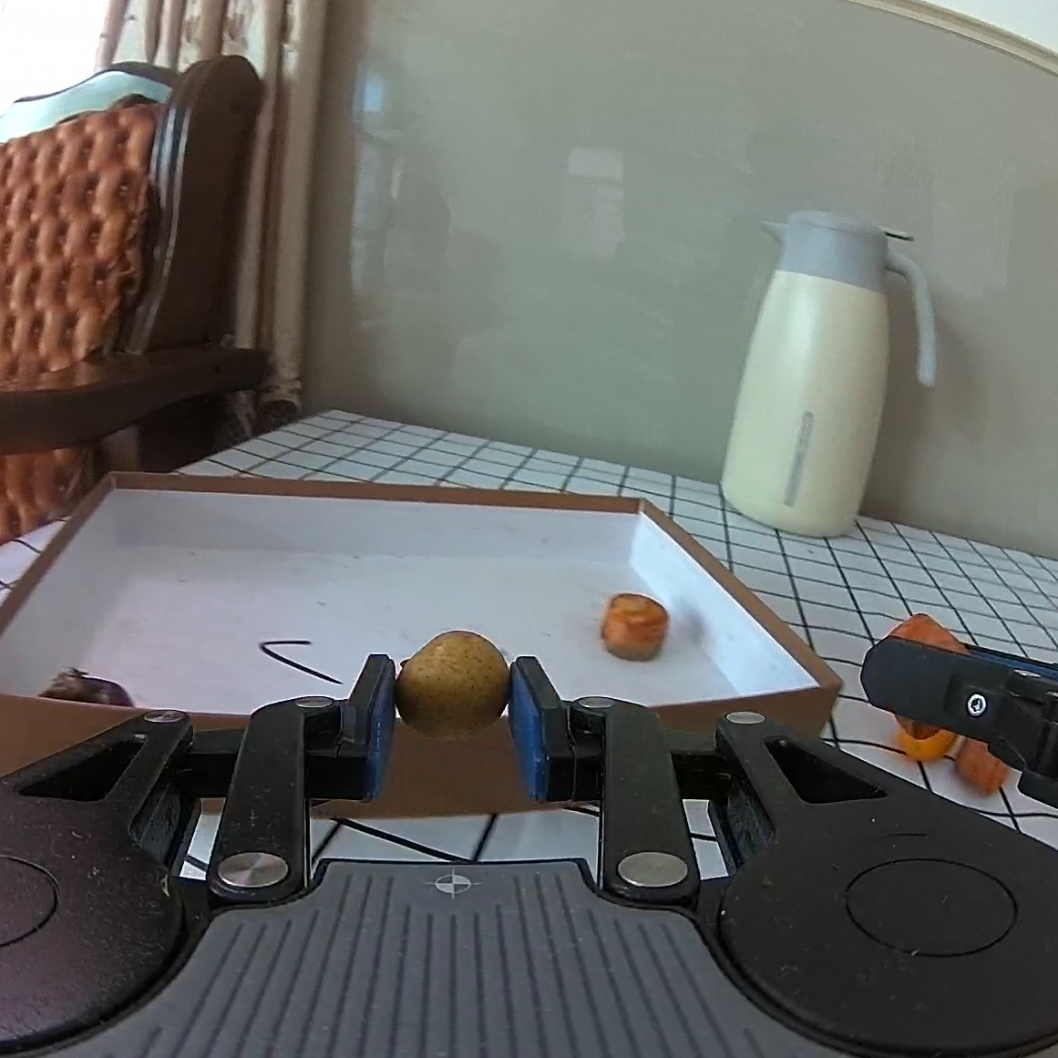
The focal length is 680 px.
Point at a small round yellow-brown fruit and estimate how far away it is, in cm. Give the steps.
Position in the image: (451, 687)
Opposite edges: (428, 643), (476, 732)
Span in the image = √((476 - 428)² + (732 - 643)²) = 101 px
Real span ≈ 2.1 cm
Depth = focal length · real span / span in the image = 680 · 2.1 / 101 = 14.1 cm
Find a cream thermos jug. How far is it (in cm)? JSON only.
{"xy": [810, 395], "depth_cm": 48.6}
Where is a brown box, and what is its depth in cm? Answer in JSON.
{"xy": [203, 593], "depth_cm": 33.7}
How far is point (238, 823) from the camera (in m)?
0.068
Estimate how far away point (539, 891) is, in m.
0.058
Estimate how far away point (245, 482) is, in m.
0.377
